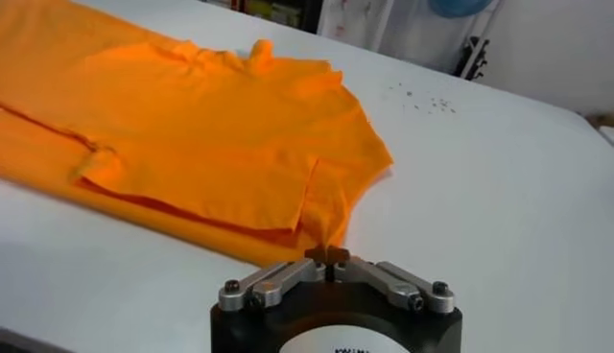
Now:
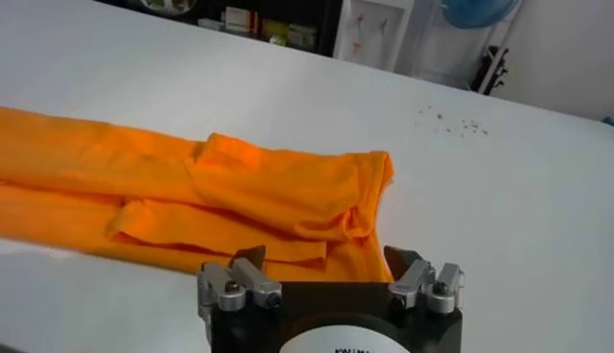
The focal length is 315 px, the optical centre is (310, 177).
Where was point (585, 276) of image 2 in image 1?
[536, 247]
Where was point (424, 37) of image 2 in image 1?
[408, 25]
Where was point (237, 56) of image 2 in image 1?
[207, 23]
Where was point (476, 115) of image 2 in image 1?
[448, 95]
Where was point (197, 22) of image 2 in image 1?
out of view
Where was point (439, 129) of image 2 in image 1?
[408, 106]
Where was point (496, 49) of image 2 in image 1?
[477, 40]
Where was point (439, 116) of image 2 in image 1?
[409, 93]
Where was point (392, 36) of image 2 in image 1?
[376, 21]
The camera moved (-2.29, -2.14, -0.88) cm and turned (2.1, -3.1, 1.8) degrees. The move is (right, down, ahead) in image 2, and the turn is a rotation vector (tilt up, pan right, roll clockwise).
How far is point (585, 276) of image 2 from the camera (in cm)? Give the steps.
Match in image 1: (536, 247)
Lens distortion: small
Without the rotation = (536, 247) rotated by (-2.1, 3.1, -1.8) degrees = (567, 255)
Disparity in y = 255 - 276 = -21 px
Pixels from centre = 255 - 177 = 78 px
Depth = (focal length · move down - pixels from centre · move ahead) / disparity = (315 · (-2.14) - 78 · (-0.88)) / (-21) = (-674.1 - (-68.64)) / (-21) = -605.46 / (-21) = 28.8 cm
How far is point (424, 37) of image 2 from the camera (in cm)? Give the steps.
Match in image 1: (408, 25)
Lens distortion: small
Without the rotation = (408, 25) rotated by (-2.1, 3.1, -1.8) degrees = (420, 33)
Disparity in x = 420 - 424 = -4 px, too small to triangulate
Estimated depth ≈ 173.8 cm
